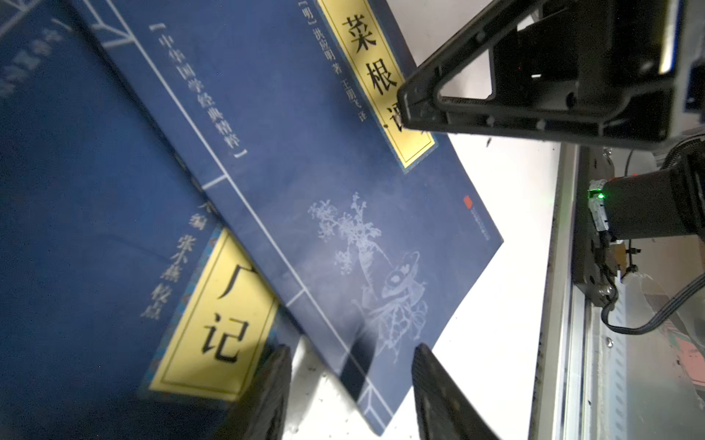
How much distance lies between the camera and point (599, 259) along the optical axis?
258 millimetres

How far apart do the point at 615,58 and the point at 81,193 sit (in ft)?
0.541

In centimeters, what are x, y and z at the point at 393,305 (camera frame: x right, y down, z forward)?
(2.0, 4.0, 11.7)

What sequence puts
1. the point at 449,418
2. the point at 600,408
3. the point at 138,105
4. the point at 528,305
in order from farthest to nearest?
1. the point at 600,408
2. the point at 528,305
3. the point at 138,105
4. the point at 449,418

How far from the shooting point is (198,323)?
8.5 centimetres

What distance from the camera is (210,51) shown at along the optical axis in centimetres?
9.1

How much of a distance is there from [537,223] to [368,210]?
206 mm

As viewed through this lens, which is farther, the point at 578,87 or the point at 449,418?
the point at 578,87

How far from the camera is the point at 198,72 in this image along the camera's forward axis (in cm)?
8.8

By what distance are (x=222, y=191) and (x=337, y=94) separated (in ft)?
0.218

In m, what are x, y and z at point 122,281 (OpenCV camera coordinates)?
(-0.070, 0.019, 0.076)

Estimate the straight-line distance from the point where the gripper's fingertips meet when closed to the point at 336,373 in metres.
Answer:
0.013

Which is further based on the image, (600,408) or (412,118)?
(600,408)

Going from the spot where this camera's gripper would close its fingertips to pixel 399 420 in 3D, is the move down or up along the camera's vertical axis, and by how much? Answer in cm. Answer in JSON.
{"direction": "down", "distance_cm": 5.0}

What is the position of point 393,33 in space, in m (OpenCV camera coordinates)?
(0.024, -0.097, 0.141)

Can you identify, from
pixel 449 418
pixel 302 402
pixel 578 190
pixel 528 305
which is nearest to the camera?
pixel 449 418

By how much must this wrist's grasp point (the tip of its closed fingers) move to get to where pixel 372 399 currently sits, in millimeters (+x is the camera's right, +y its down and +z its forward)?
(9, 26, 14)

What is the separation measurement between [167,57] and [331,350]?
116 millimetres

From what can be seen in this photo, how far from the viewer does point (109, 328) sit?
0.073 meters

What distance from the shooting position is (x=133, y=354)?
7.5 centimetres

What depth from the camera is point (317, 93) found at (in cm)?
11.1

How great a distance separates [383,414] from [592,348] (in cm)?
25.9

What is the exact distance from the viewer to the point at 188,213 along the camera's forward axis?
8.7 cm

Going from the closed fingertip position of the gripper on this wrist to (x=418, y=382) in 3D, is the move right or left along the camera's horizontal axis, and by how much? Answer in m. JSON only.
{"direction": "right", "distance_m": 0.024}

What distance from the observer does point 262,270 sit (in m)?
0.090

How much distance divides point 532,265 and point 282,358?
0.741 ft

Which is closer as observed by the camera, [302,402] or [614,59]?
[614,59]
